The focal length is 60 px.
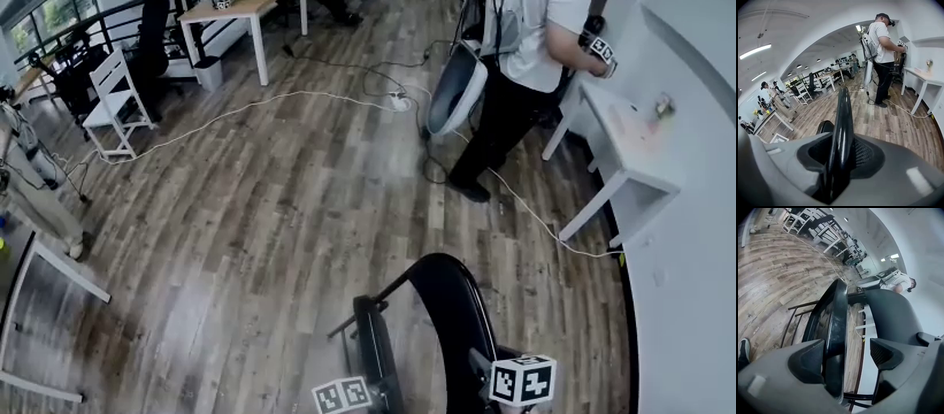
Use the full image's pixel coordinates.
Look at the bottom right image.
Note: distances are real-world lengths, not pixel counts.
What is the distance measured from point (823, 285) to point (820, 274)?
282mm

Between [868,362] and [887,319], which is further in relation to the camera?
[868,362]

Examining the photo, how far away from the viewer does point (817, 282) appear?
1.111 metres

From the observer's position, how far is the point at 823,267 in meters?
1.374

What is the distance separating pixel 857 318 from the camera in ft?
6.758

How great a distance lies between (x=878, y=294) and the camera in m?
0.261

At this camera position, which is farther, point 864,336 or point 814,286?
point 864,336

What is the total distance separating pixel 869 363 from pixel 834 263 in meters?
3.491

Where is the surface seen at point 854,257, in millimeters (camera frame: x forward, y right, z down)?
(3763, 929, -4252)

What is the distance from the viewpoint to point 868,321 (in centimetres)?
229.9

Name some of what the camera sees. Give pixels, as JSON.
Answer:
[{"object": "seat", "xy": [834, 312]}]

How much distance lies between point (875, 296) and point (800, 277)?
1.106 metres

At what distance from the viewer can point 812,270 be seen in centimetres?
105.5

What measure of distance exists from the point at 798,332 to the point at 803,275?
89.5cm

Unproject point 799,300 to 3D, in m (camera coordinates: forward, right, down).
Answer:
(0.748, -0.569, -0.143)

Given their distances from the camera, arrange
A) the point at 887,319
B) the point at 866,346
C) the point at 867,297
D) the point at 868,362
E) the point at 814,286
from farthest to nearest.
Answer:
the point at 866,346
the point at 868,362
the point at 814,286
the point at 867,297
the point at 887,319

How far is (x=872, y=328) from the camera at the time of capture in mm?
1904

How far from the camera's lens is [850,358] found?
3.787 feet
